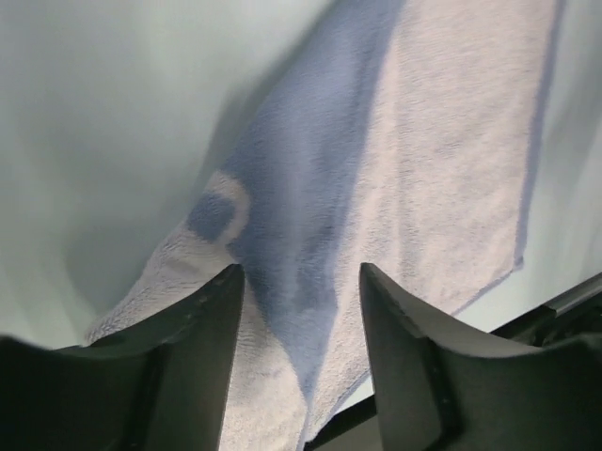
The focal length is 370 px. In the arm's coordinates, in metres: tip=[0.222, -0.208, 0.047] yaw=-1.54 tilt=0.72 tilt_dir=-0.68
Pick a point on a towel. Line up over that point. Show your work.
Towel: at (388, 155)
Where the gripper would land: (269, 247)
Gap right in the image ≈ 0.072 m
Gap up in the image ≈ 0.036 m
Image right, in the arm's axes = (cos(yaw), sin(yaw)) = (cos(-1.54), sin(-1.54)) = (0.031, -1.000)
Image up, in the arm's axes = (-sin(yaw), cos(yaw)) = (1.000, 0.031)
Move = gap right × image right + gap up × image up = 0.072 × (0.031, -1.000) + 0.036 × (1.000, 0.031) = (0.038, -0.071) m
Target = tip + move = (0.222, -0.208) + (0.038, -0.071) = (0.260, -0.279) m
Length of the move = √(0.038² + (-0.071)²) = 0.081 m
Lined up to begin with (within 0.02 m)? 0.081 ≥ 0.02, so no
